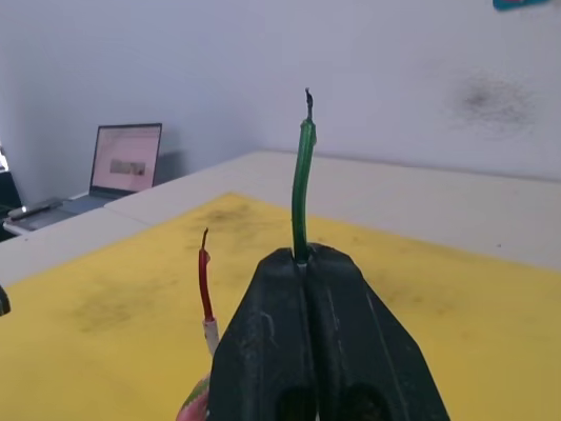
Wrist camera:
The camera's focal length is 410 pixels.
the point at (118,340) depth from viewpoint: 11.8 inches
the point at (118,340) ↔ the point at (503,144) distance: 21.7 inches
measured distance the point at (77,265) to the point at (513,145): 22.8 inches
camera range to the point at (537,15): 20.2 inches
